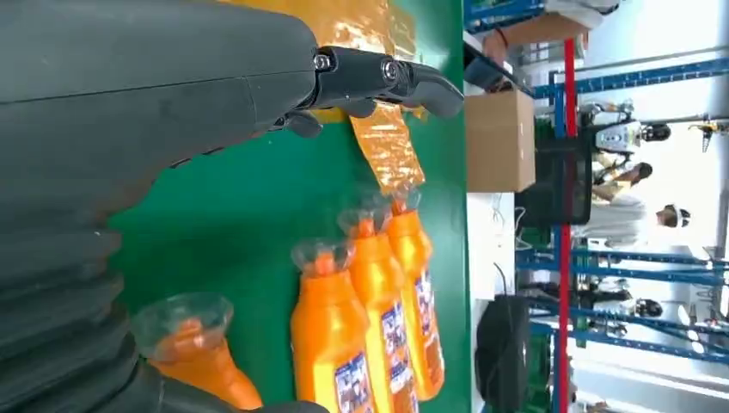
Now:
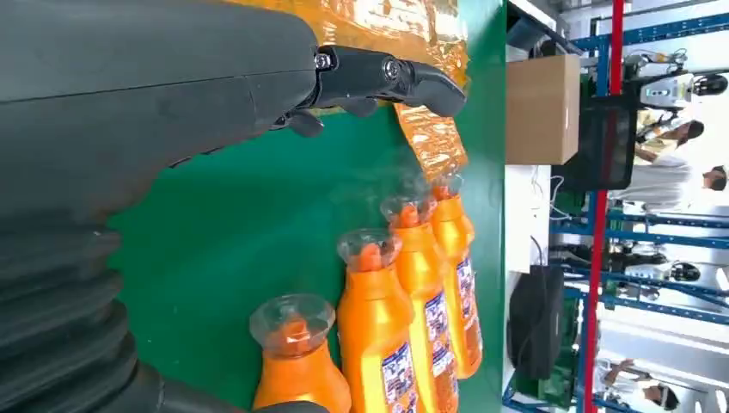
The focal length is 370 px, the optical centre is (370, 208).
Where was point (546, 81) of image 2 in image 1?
[501, 114]
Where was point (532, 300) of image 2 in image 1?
[498, 329]
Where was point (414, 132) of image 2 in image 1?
[373, 149]
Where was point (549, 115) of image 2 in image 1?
[505, 146]
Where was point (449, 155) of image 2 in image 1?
[406, 172]
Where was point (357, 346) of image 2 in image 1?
[309, 354]
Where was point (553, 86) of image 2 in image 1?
[507, 119]
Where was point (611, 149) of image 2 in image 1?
[571, 187]
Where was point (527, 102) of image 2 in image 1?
[485, 134]
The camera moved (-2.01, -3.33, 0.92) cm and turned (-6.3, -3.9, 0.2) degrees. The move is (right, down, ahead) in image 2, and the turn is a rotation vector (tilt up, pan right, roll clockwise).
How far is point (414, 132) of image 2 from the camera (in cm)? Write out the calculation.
Match in image 1: (373, 149)
Lens distortion: small
Corrected for the turn = (373, 149) rotated by (6.3, 3.9, -0.2) degrees = (398, 106)
Disparity in y = 106 - 132 = -26 px
Pixels from centre = 106 - 208 = -102 px
Depth = (focal length * move down - pixels from centre * move ahead) / disparity = (370 * (-3.33) - (-102) * 0.92) / (-26) = (-1232.1 - (-93.84)) / (-26) = -1138.26 / (-26) = 43.8 cm
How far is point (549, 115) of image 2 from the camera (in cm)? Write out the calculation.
Match in image 1: (505, 146)
Lens distortion: small
Corrected for the turn = (505, 146) rotated by (6.3, 3.9, -0.2) degrees = (538, 100)
Disparity in y = 100 - 115 = -15 px
Pixels from centre = 100 - 208 = -108 px
Depth = (focal length * move down - pixels from centre * move ahead) / disparity = (370 * (-3.33) - (-108) * 0.92) / (-15) = (-1232.1 - (-99.36)) / (-15) = -1132.74 / (-15) = 75.5 cm
